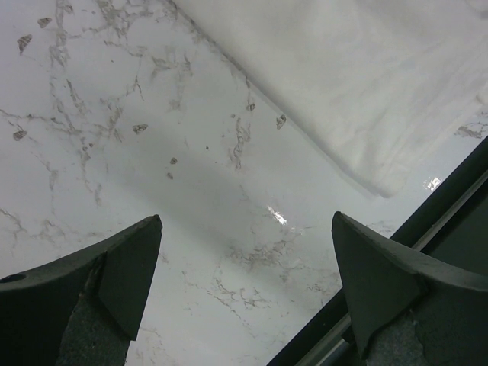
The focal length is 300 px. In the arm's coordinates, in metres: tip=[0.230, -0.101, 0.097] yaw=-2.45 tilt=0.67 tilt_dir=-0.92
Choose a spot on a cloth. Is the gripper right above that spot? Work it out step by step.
Cloth: pixel (378, 78)
Spot straight below the gripper: (242, 184)
Gap right in the picture: about 0.103 m
Gap up in the picture: about 0.080 m
Picture right, in the arm's axes = (cos(yaw), sin(yaw)) = (cos(-2.45), sin(-2.45)) = (-0.770, -0.638)
Picture up, in the arm's axes = (-sin(yaw), cos(yaw)) = (0.638, -0.770)
Move = gap right * picture right + gap up * picture up = 0.103 * (-0.770, -0.638) + 0.080 * (0.638, -0.770) = (-0.028, -0.127) m
Target = tip + move = (0.230, -0.101) + (-0.028, -0.127) = (0.202, -0.228) m
Length of the move = sqrt((-0.028)^2 + (-0.127)^2) = 0.130 m
Lined up (within 0.02 m)? 0.130 >= 0.02, so no
